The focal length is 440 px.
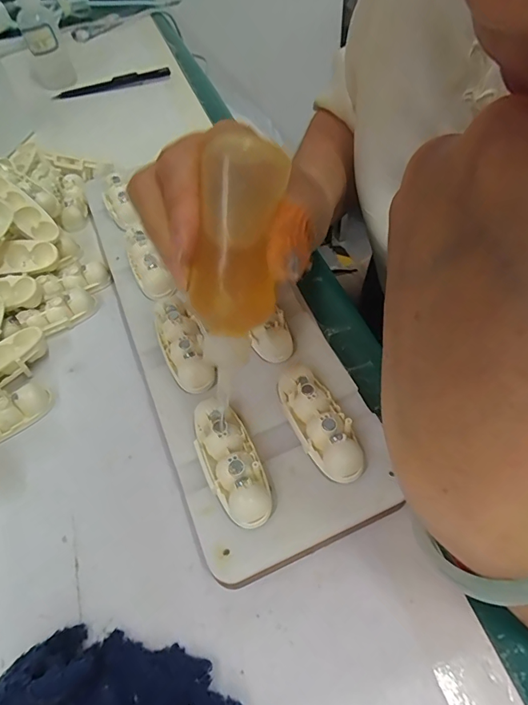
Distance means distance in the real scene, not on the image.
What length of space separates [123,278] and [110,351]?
49 millimetres

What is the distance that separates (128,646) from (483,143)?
21.0cm

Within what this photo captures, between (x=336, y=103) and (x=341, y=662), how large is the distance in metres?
0.360

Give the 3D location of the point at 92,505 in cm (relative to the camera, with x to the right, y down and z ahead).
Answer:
(-8.5, 7.6, 21.9)

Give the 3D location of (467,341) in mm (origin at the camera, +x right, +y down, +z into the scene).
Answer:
(41, -2, 88)

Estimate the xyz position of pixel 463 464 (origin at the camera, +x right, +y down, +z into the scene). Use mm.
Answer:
(43, 24, 96)

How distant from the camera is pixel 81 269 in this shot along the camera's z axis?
304 mm

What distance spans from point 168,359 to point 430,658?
178mm

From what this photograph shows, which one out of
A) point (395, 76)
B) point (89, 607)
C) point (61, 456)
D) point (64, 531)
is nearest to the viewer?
point (89, 607)

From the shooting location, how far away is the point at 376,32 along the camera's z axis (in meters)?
0.253

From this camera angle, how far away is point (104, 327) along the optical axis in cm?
29.0

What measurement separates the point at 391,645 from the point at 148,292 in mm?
218

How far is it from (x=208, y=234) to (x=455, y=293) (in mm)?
104

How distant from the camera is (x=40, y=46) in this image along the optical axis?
0.469 meters

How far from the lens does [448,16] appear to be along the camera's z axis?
231 mm

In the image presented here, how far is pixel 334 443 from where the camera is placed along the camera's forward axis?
0.195m

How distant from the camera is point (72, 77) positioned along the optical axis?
0.504 meters

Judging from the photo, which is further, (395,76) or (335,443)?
(395,76)

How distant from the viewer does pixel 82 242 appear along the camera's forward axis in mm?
347

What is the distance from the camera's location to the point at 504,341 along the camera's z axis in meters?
0.083

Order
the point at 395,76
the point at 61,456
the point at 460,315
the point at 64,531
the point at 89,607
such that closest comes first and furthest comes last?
the point at 460,315, the point at 89,607, the point at 64,531, the point at 61,456, the point at 395,76

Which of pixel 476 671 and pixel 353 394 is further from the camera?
pixel 353 394

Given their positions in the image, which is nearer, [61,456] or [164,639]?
[164,639]
